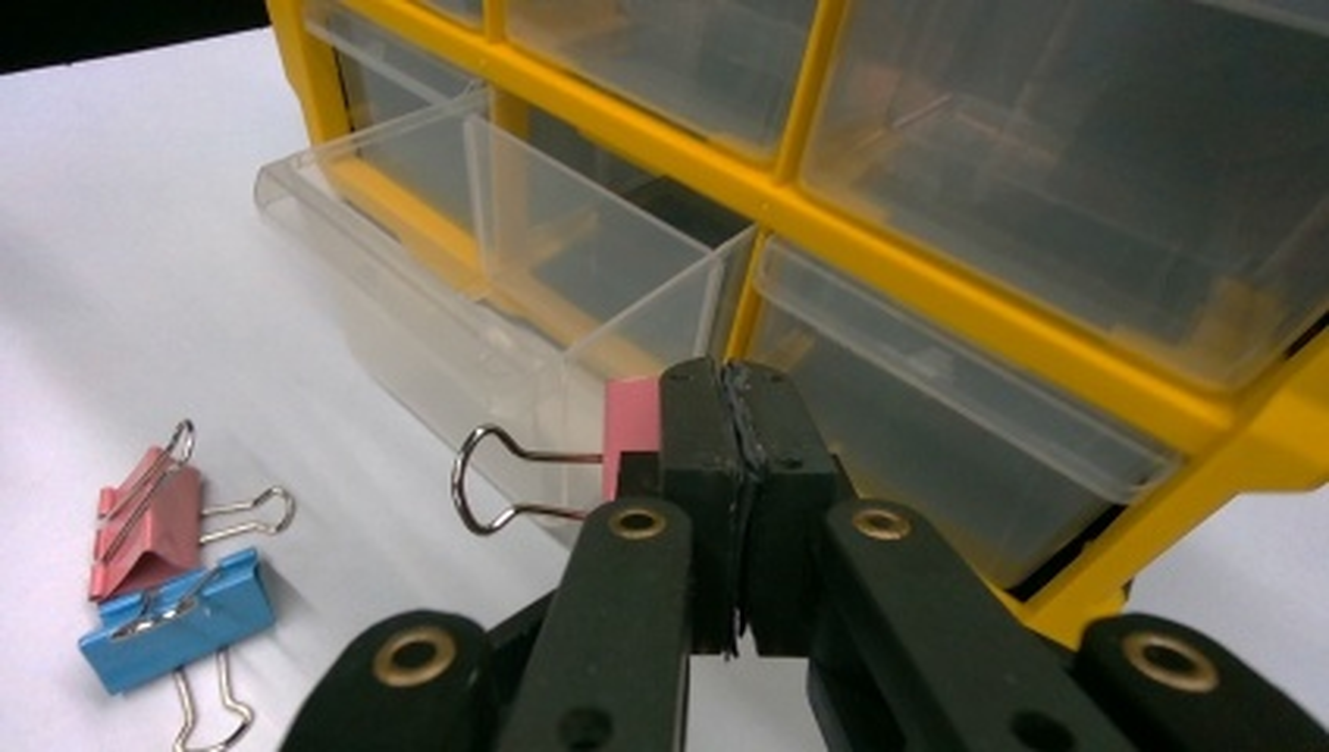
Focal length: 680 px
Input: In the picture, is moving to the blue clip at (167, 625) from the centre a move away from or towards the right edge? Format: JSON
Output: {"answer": "away from"}
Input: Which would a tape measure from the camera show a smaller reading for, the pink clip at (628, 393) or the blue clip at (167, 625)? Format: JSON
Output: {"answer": "the pink clip"}
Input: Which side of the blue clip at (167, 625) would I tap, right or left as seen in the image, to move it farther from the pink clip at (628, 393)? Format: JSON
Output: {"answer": "right"}
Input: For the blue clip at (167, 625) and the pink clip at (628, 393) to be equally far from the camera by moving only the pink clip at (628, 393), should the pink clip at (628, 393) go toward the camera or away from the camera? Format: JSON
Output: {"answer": "away from the camera"}
